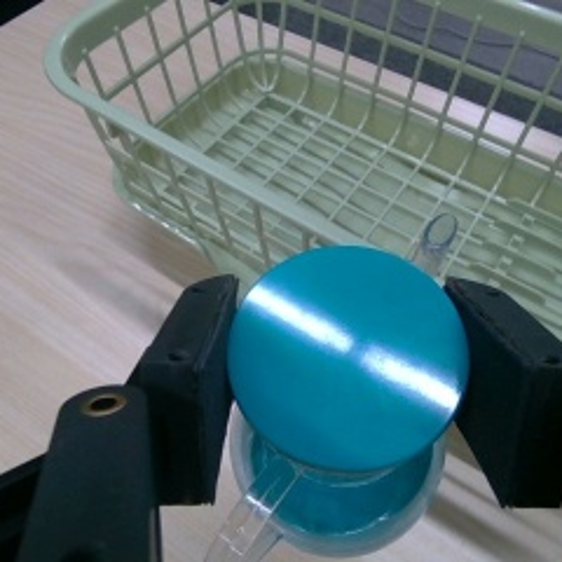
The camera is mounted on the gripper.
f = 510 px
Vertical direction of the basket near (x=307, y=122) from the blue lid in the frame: up
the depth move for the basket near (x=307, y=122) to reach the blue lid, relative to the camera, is closer
